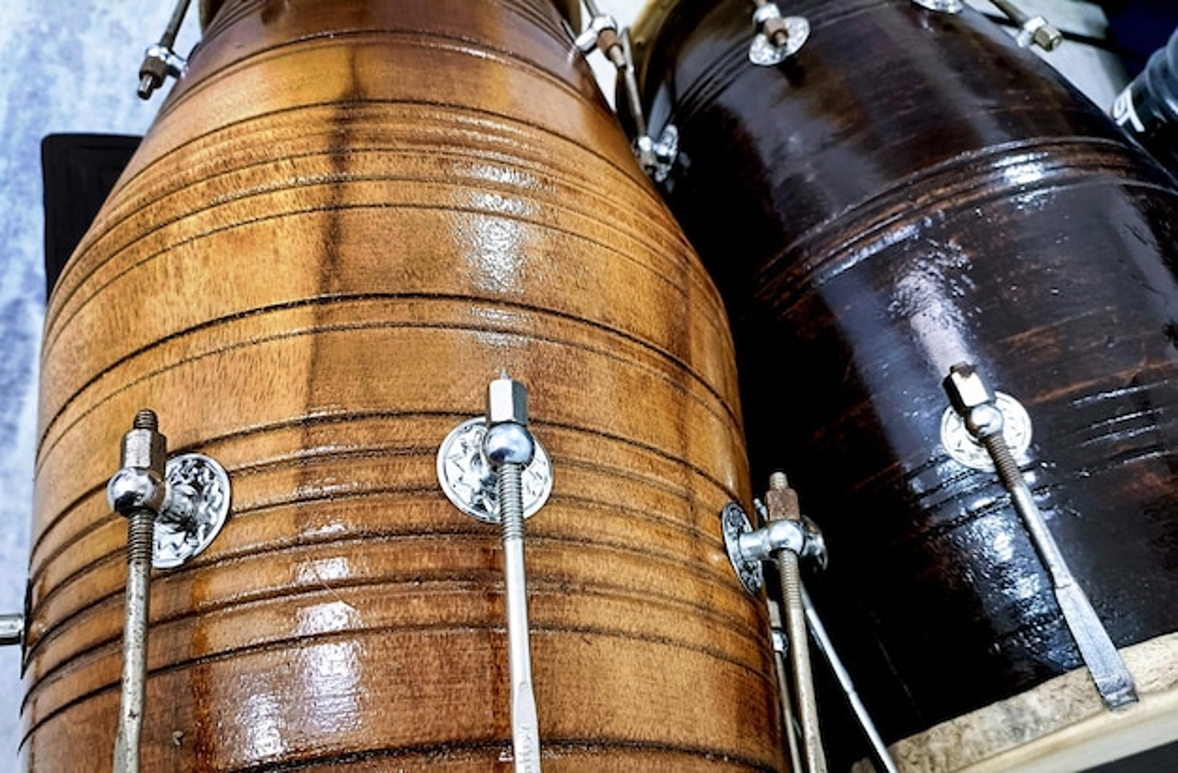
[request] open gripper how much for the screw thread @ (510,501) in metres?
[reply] 0.008 metres
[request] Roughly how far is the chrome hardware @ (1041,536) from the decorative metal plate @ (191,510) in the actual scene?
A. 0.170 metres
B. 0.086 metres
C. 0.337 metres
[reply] C
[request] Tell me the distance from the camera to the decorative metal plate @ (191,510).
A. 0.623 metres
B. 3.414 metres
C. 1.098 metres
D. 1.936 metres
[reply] A
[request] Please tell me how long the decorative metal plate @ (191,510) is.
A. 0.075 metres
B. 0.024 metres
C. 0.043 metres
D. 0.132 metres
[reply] C
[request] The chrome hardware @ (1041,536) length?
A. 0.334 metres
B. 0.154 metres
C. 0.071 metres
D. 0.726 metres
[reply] B
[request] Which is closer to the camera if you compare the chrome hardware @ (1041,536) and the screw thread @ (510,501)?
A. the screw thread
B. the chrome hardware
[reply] A
